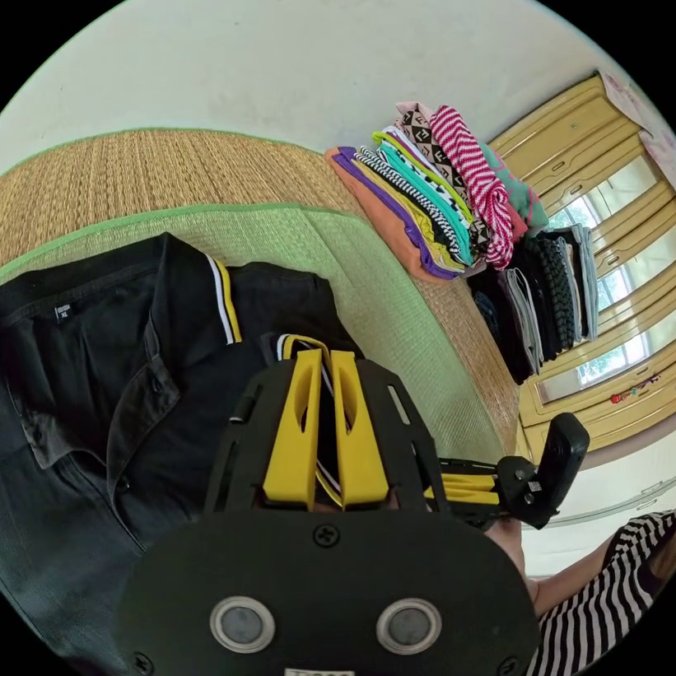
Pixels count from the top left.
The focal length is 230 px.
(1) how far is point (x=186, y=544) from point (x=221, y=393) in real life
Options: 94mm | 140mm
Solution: 140mm
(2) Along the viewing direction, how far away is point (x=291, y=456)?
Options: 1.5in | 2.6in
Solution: 2.6in
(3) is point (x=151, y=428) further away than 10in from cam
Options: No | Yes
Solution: No
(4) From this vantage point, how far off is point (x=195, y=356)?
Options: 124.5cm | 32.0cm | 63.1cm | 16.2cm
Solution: 16.2cm
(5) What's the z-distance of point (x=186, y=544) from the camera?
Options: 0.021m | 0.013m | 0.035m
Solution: 0.035m
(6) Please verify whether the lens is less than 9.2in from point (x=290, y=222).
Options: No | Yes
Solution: No
